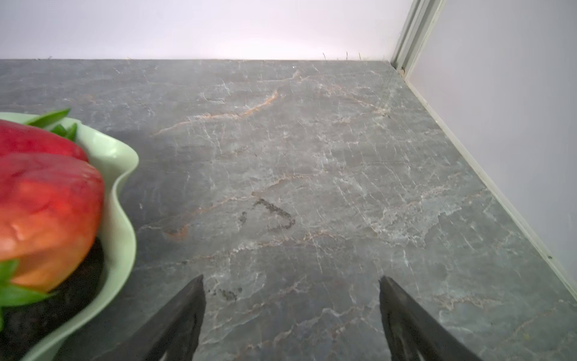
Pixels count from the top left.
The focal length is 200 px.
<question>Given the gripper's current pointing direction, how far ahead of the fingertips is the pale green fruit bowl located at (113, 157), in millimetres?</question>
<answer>The pale green fruit bowl located at (113, 157) is 71 mm ahead.</answer>
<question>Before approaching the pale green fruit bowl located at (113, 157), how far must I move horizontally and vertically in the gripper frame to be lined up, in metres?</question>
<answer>In the gripper's frame, pointing the fingers straight at the pale green fruit bowl located at (113, 157) calls for a shift of 0.12 m to the left and 0.03 m up.</answer>
